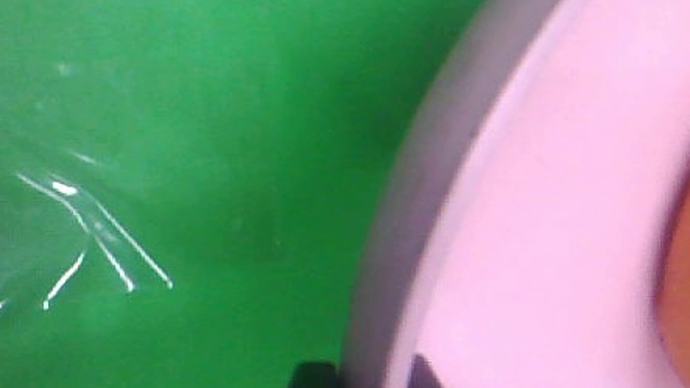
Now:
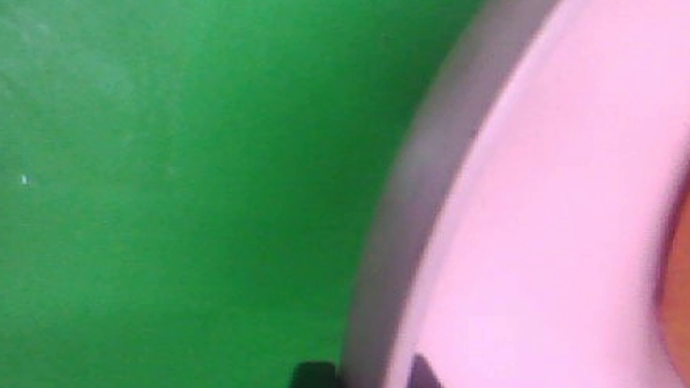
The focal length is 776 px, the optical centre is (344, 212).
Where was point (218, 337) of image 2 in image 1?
hidden
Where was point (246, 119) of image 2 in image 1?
[342, 200]
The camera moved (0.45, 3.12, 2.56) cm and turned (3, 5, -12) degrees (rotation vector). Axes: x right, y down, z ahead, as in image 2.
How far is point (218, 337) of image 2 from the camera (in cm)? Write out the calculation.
Same point in image 1: hidden, so can't triangulate
Depth by eye ≈ 22.2 cm
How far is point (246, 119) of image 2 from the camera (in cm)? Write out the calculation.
Same point in image 1: (342, 200)
Lens distortion: small
Corrected for the turn = (342, 200) rotated by (-3, -5, 12) degrees = (273, 233)
Disparity in y = 233 − 119 = 114 px
Pixels from centre = 233 − 212 = 21 px
Depth = (focal length × move down − pixels from centre × move ahead) / disparity = (776 × 3.12 − 21 × 2.56) / 114 = (2421.12 − 53.76) / 114 = 2367.36 / 114 = 20.8 cm
